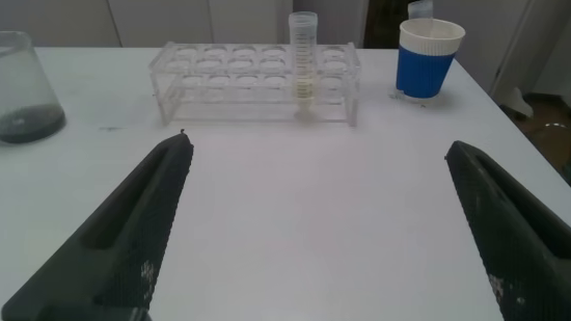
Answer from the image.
How do the surface at column 198, row 318 and the surface at column 329, row 107 compare, which is closer to the camera?
The surface at column 198, row 318.
What's the distance from my viewpoint to the surface at column 455, row 274 in centimetres?
Around 25.5 centimeters.
Estimate the distance between the camera and the surface at column 196, row 34. Use centimetres.
Around 137.6 centimeters.
How far from the camera would you say the surface at column 413, row 259 is in centimetres?
Around 26.7 centimeters.
What's the distance between the surface at column 413, row 259 and the surface at column 329, row 107 in centimetres?
Around 22.5 centimeters.
